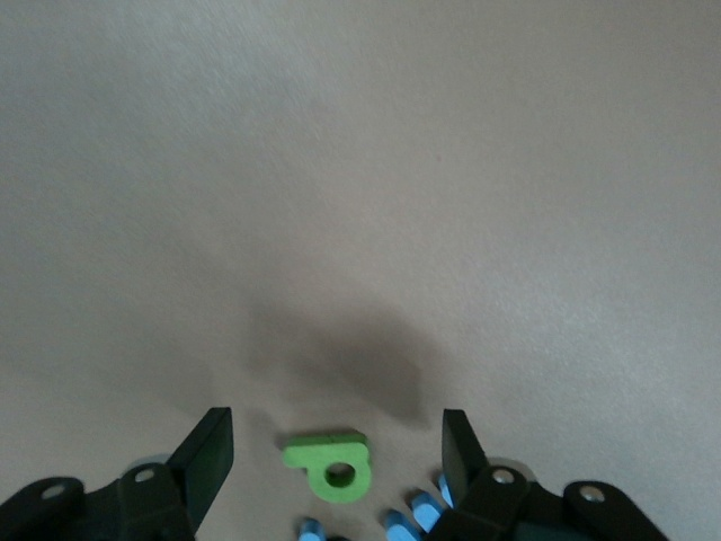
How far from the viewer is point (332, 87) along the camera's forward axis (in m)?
0.150

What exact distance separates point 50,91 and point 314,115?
0.301 ft

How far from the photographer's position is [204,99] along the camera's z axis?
0.492 feet

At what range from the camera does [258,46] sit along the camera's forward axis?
0.148 metres

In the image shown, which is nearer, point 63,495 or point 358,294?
point 63,495

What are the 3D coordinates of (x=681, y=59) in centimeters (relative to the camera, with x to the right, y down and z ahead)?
(10.9, -7.4, 14.9)

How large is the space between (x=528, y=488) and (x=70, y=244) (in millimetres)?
167

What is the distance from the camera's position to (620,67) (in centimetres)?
14.9

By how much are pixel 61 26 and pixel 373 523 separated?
0.696ft

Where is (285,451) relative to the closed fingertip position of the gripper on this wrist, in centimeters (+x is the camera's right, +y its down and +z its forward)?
(-1.9, 0.3, -0.2)

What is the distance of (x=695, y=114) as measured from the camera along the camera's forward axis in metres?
0.151

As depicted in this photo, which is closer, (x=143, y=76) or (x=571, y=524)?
(x=571, y=524)

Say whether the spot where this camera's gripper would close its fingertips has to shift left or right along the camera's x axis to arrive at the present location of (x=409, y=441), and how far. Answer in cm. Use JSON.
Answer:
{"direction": "right", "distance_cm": 2.8}

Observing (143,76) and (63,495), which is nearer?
(63,495)

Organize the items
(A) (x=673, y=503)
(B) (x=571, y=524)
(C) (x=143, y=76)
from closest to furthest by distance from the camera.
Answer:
(B) (x=571, y=524) < (C) (x=143, y=76) < (A) (x=673, y=503)

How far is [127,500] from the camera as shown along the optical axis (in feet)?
0.325

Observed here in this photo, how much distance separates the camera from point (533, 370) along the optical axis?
0.163 m

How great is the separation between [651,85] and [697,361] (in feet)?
0.335

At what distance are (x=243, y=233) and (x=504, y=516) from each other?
4.62 inches

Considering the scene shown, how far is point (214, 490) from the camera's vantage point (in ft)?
0.448

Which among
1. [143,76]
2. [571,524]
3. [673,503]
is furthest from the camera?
[673,503]

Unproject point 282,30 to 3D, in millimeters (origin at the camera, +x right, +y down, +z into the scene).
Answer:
(-28, -83, 147)

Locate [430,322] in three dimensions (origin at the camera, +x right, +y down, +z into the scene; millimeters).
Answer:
(24, 17, 160)

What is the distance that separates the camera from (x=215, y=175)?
6.04 inches

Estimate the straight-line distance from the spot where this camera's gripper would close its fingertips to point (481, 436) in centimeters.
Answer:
5.5

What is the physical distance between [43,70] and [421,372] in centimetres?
17.0

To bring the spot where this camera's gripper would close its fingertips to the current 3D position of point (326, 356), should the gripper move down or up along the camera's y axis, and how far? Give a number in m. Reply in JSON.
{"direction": "up", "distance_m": 0.032}
